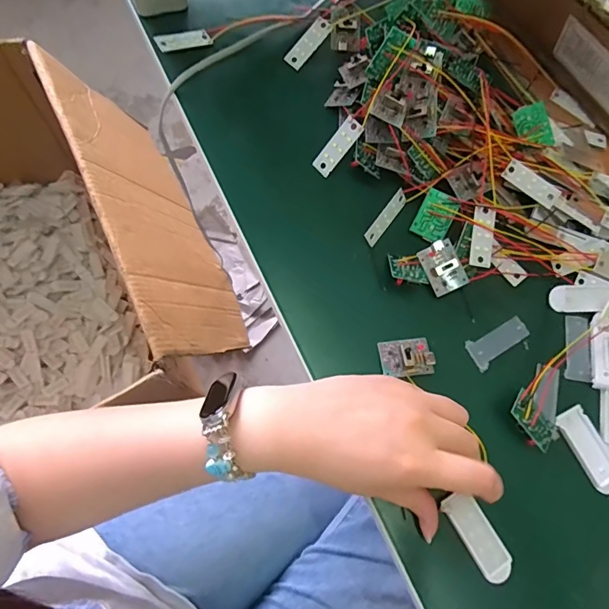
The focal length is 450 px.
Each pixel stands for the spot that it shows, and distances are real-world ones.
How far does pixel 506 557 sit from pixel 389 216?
23.9 cm

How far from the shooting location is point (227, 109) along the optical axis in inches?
14.14

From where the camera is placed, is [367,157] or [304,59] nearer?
[367,157]

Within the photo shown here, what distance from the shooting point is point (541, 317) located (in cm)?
33.1

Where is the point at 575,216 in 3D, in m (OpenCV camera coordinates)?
(0.210, -0.068, 0.345)

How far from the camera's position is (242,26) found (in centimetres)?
37.2

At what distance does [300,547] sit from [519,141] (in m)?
0.418

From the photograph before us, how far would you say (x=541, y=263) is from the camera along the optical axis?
1.105 feet

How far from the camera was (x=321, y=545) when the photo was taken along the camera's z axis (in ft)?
1.400

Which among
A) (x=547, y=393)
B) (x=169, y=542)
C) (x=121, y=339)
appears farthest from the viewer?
(x=121, y=339)

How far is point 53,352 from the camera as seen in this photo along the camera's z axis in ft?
2.812

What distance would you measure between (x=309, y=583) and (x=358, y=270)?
29.5 cm

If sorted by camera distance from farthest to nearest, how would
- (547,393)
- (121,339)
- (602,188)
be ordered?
(121,339) → (602,188) → (547,393)

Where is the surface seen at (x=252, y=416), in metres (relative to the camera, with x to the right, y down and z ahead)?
(-0.031, 0.066, 0.263)

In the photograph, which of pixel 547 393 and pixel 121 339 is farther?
pixel 121 339

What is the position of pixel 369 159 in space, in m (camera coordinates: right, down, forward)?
(0.050, -0.111, 0.339)

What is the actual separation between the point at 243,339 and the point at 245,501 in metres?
0.327

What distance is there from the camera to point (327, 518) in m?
0.451

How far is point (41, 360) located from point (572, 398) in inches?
34.58

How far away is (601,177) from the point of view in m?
0.358

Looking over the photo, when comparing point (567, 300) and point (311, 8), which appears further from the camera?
point (311, 8)

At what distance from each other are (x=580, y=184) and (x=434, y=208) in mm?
124

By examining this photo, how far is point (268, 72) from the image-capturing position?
372 millimetres
